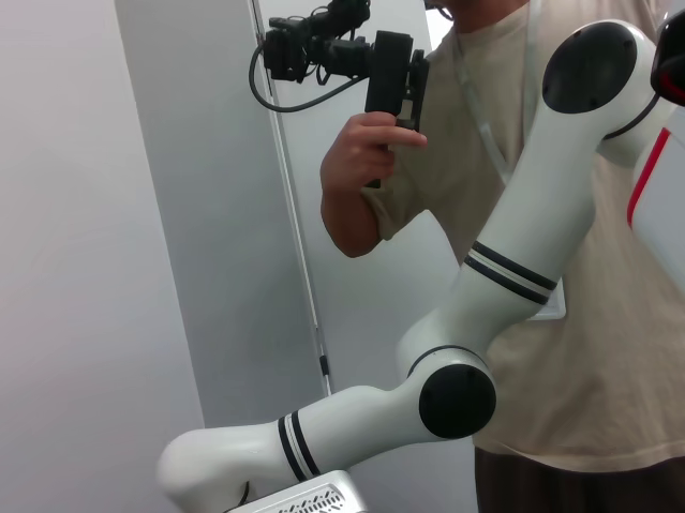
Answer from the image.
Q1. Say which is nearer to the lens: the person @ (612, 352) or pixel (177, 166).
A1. person @ (612, 352)

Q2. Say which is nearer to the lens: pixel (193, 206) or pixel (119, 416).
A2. pixel (119, 416)

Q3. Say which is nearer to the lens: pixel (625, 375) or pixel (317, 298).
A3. pixel (625, 375)

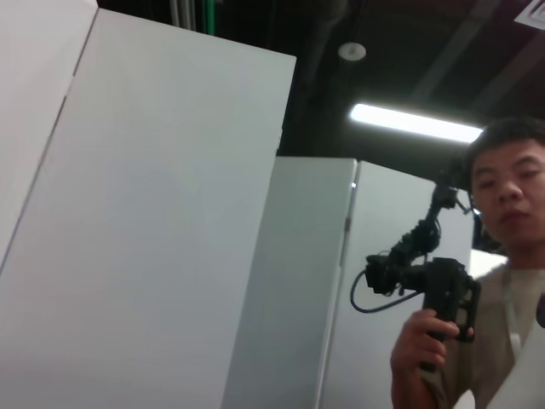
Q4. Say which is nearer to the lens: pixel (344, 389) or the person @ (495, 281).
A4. person @ (495, 281)

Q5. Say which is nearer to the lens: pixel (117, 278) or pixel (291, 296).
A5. pixel (117, 278)

